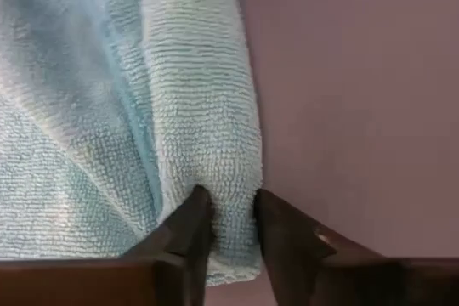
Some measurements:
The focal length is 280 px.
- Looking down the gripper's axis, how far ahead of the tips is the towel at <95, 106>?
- Around 1.1 cm forward.
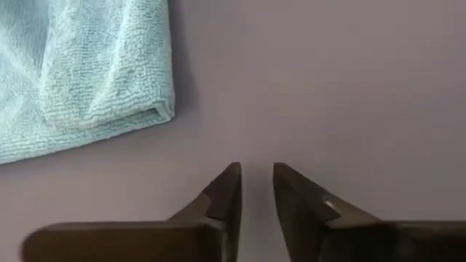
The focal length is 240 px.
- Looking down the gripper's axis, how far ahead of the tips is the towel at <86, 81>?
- Around 3.4 cm forward.
